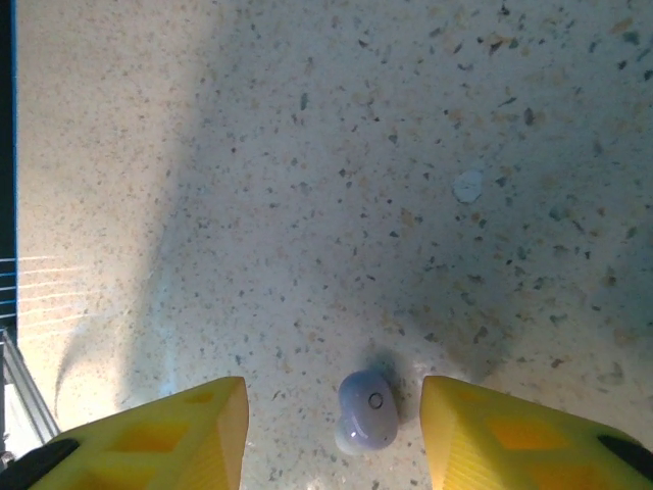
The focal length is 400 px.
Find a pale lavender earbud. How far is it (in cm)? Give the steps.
Position in the image: (368, 424)
Opposite edges: (367, 371), (367, 450)
Span in the image = 450 - 371 = 79 px
Real span ≈ 2.2 cm
Distance from the camera = focal length * real span / span in the image = 400 * 2.2 / 79 = 11.1 cm
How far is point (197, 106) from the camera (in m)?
0.175
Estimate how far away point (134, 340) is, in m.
0.235
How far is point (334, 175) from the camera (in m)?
0.126
